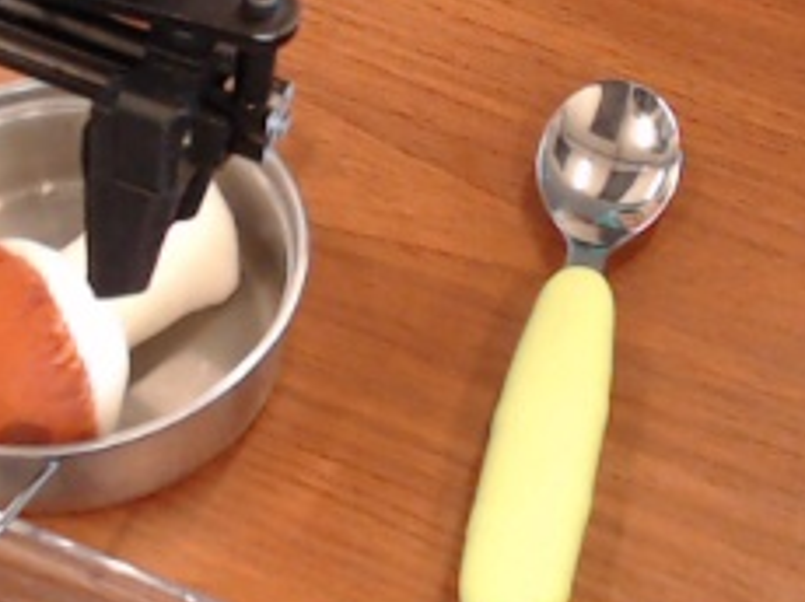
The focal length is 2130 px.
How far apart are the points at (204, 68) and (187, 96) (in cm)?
0.5
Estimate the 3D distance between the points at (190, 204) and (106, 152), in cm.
4.0
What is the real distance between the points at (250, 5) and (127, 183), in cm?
3.7
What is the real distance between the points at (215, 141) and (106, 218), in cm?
2.3
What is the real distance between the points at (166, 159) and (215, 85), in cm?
1.4
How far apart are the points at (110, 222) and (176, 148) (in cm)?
2.3
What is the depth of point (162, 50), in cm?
32.5
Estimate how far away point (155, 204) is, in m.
0.334
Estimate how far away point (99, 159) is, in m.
0.332
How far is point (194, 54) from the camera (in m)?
0.325
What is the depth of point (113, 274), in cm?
35.2
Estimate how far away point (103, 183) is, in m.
0.336
